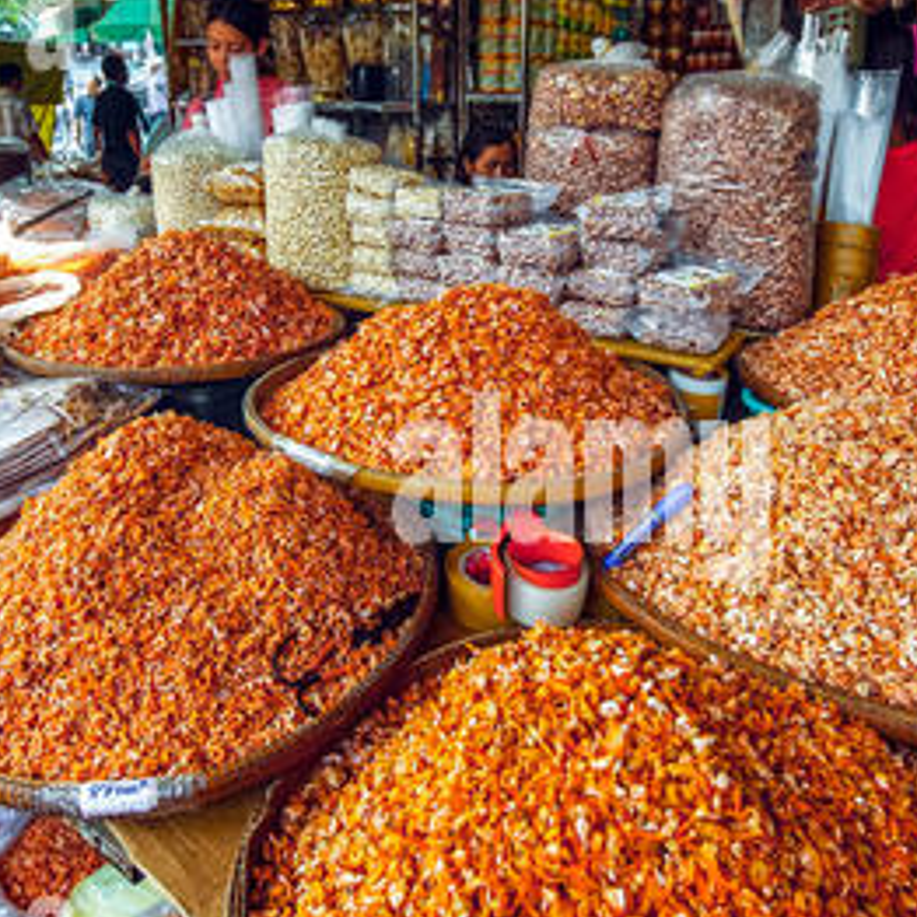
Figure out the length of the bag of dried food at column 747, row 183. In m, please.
Roughly 0.52 m.
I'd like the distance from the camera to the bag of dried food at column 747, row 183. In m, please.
I'd say 2.14 m.
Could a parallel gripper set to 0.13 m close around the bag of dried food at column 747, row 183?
No.
